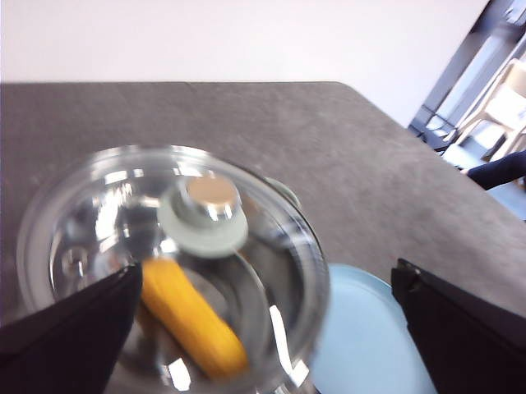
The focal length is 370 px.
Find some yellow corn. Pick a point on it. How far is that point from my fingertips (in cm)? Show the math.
Where the fingertips would meet: at (268, 272), depth ≈ 13.3 cm
Yellow corn: at (193, 315), depth ≈ 31.4 cm
Forward = object depth - fingertip depth = 31.4 - 13.3 = 18.1 cm
Right of the fingertips ≈ -6.3 cm
Down from the fingertips ≈ 7.2 cm
Distance = sqrt(forward^2 + right^2 + down^2) = sqrt(18.1^2 + (-6.3)^2 + 7.2^2) = 20.5 cm
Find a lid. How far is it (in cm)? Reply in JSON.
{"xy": [99, 198], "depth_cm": 32.7}
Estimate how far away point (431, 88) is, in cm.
155.1
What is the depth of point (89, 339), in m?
0.098
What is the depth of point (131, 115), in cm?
64.0
